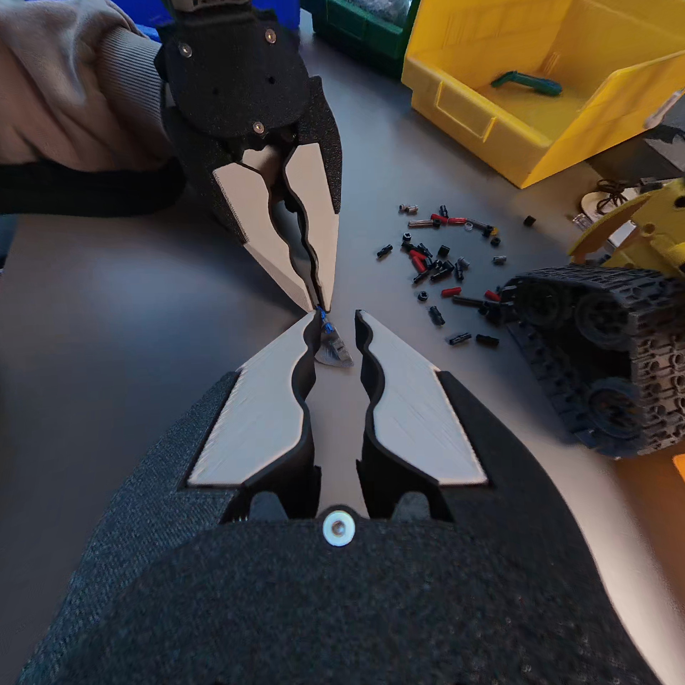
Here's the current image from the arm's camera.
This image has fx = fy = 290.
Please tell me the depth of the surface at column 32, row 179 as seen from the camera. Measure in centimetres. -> 23.0 centimeters.
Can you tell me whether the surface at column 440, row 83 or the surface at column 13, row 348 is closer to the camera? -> The surface at column 13, row 348.
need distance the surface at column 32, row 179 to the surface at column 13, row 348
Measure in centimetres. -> 14.5 centimeters.
